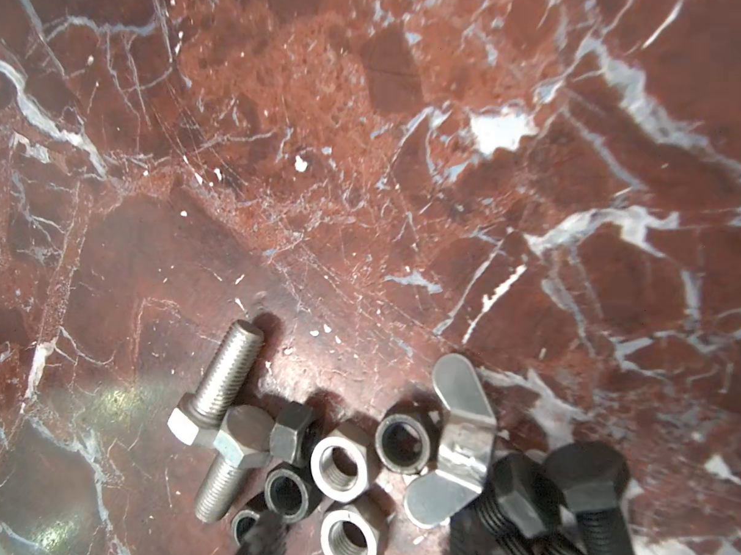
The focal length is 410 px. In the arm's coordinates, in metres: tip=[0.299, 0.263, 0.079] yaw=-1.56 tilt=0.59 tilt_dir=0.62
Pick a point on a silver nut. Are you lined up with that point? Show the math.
Silver nut: pixel (348, 540)
Spot straight below the gripper: (421, 451)
Gap right in the image ≈ -0.031 m
Gap up in the image ≈ -0.041 m
Image right, in the arm's axes = (cos(yaw), sin(yaw)) = (cos(-1.56), sin(-1.56)) = (0.011, -1.000)
Image up, in the arm's axes = (-sin(yaw), cos(yaw)) = (1.000, 0.011)
Move = gap right × image right + gap up × image up = -0.031 × (0.011, -1.000) + (-0.041) × (1.000, 0.011) = (-0.041, 0.031) m
Target = tip + move = (0.299, 0.263) + (-0.041, 0.031) = (0.258, 0.294) m
Distance to move = √((-0.041)² + 0.031²) = 0.051 m
Lined up (within 0.02 m)? 0.051 ≥ 0.02, so no
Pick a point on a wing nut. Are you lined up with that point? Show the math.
Wing nut: pixel (458, 433)
Spot straight below the gripper: (421, 451)
Gap right in the image ≈ 0.014 m
Gap up in the image ≈ 0.008 m
Image right, in the arm's axes = (cos(yaw), sin(yaw)) = (cos(-1.56), sin(-1.56)) = (0.011, -1.000)
Image up, in the arm's axes = (-sin(yaw), cos(yaw)) = (1.000, 0.011)
Move = gap right × image right + gap up × image up = 0.014 × (0.011, -1.000) + 0.008 × (1.000, 0.011) = (0.008, -0.014) m
Target = tip + move = (0.299, 0.263) + (0.008, -0.014) = (0.307, 0.249) m
Distance to move = √(0.008² + (-0.014)²) = 0.016 m
Lined up (within 0.02 m)? 0.016 < 0.02, so yes
